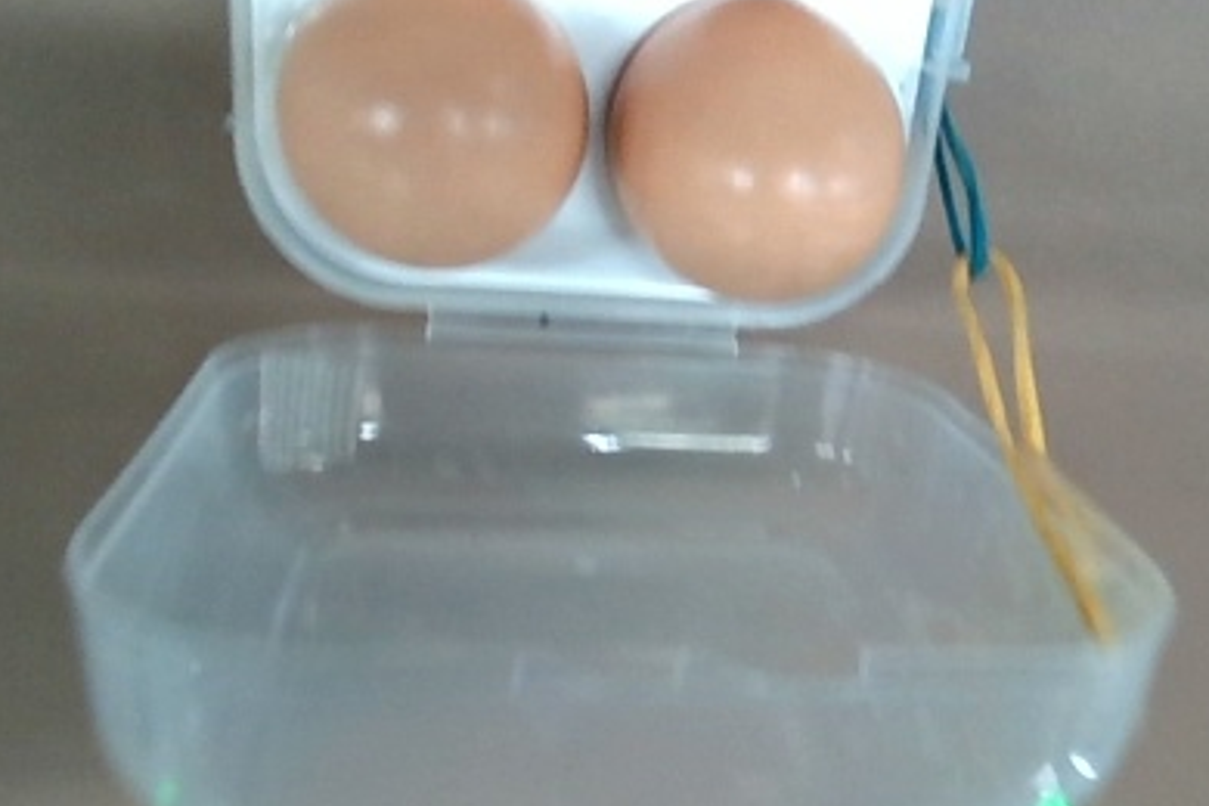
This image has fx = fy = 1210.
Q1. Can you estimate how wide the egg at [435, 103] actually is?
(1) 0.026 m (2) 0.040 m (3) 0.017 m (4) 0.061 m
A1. (2) 0.040 m

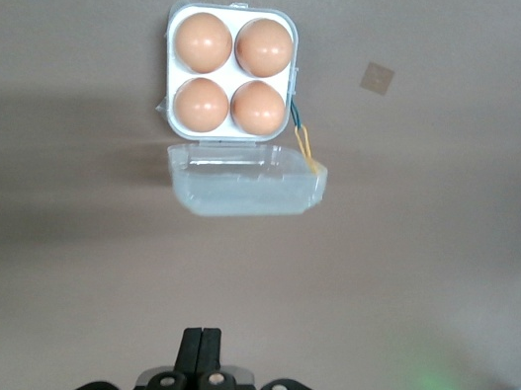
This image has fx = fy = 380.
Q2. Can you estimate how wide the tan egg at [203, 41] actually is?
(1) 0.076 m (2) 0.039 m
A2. (2) 0.039 m

